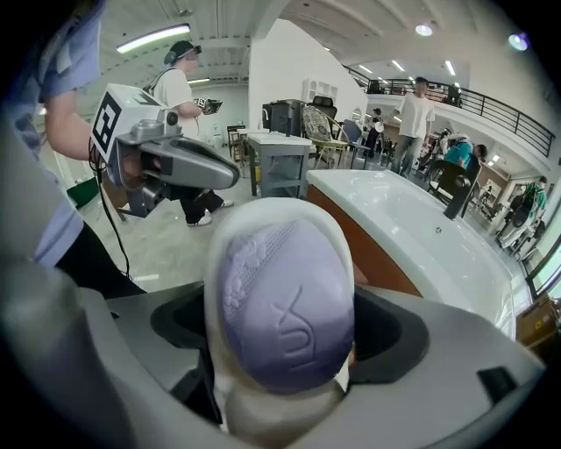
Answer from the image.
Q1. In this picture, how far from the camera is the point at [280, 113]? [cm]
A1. Measured from the camera, the point at [280, 113] is 211.4 cm away.

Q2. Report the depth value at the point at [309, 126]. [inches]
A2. Along the camera's viewing axis, the point at [309, 126] is 41.8 in out.

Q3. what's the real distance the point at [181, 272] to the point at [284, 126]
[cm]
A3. The real-world distance between the point at [181, 272] and the point at [284, 126] is approximately 272.9 cm.

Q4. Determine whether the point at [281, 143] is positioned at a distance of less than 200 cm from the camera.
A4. yes

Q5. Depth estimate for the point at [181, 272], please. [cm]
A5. From the lens, the point at [181, 272] is about 90.5 cm away.

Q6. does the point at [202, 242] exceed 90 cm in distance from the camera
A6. yes

